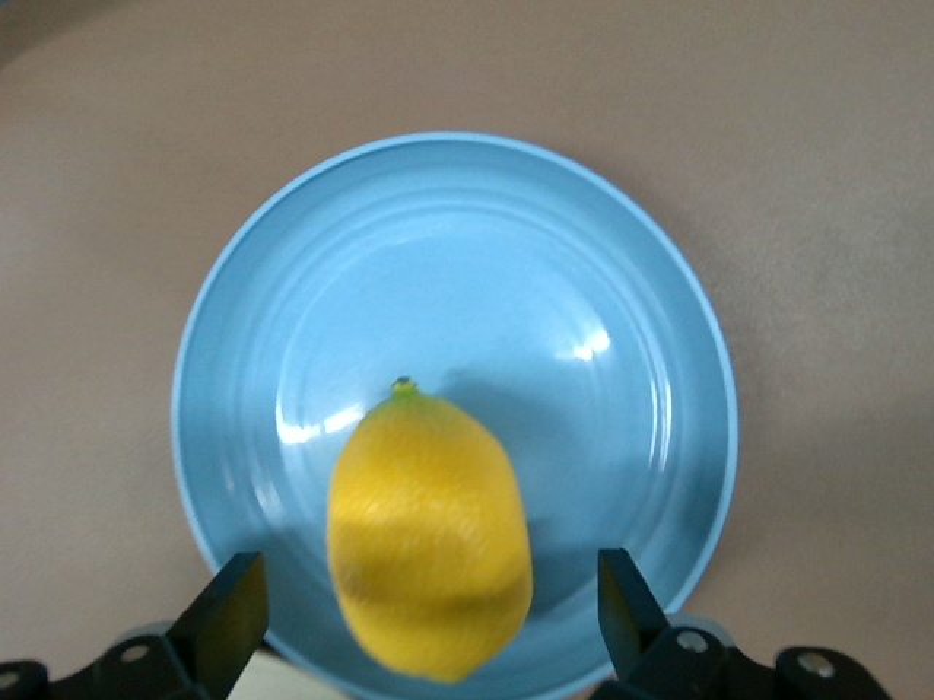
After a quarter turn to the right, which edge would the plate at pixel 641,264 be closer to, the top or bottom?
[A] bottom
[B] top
[A] bottom
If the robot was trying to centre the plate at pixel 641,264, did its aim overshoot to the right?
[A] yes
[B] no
[B] no
